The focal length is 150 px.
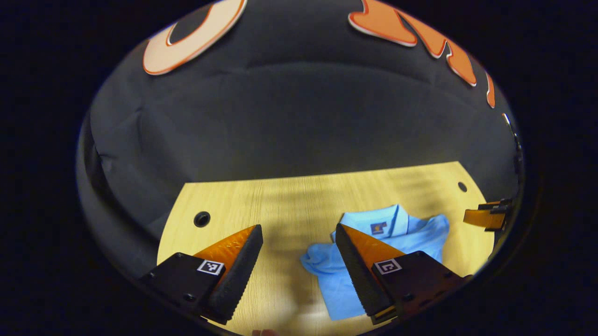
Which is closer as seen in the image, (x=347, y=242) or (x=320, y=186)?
(x=347, y=242)

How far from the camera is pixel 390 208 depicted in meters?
0.289

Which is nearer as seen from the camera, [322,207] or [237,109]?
[237,109]

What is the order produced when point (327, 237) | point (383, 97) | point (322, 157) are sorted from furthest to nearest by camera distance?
point (322, 157) > point (327, 237) > point (383, 97)

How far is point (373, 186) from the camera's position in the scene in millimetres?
354

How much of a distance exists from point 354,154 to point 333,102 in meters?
0.157

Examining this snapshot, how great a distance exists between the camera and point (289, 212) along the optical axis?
319 millimetres

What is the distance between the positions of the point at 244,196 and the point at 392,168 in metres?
0.428

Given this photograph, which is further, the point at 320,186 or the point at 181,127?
the point at 320,186

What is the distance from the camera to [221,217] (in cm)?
31.7

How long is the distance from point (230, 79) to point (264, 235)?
336mm

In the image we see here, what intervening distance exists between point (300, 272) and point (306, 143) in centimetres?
29.1

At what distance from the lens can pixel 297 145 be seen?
310mm

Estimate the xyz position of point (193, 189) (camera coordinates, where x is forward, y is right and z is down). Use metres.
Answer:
(0.396, -0.341, 0.068)

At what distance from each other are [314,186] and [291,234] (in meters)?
0.153

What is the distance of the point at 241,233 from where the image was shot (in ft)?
0.363

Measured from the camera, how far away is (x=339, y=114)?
24.3cm

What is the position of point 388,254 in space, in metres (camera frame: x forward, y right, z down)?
(0.069, 0.059, 0.062)

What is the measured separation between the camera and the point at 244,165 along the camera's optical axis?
0.348 meters

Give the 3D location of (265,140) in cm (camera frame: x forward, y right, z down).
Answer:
(29.8, -6.7, -7.0)

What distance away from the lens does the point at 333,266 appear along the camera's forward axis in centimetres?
20.9

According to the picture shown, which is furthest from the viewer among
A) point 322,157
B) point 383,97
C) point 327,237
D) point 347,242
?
point 322,157

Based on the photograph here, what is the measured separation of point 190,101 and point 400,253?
0.371 meters
